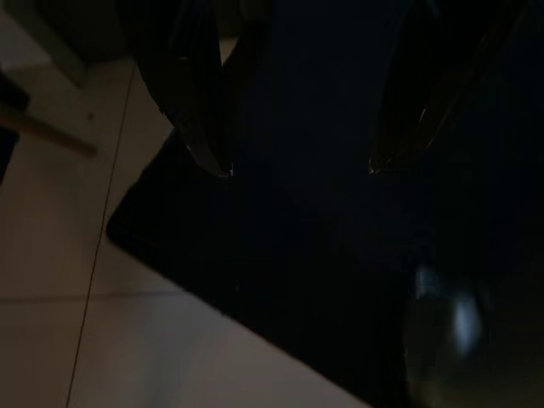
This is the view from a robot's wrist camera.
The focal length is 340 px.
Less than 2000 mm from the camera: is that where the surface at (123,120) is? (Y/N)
Y
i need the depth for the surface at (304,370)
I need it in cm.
I'd say 55.1 cm.
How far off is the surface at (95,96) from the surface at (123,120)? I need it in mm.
Roughly 123 mm.
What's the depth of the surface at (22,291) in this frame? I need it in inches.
Roughly 30.1 in.
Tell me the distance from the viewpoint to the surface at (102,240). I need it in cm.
About 73.9 cm.
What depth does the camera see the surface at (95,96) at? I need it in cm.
85.9 cm.
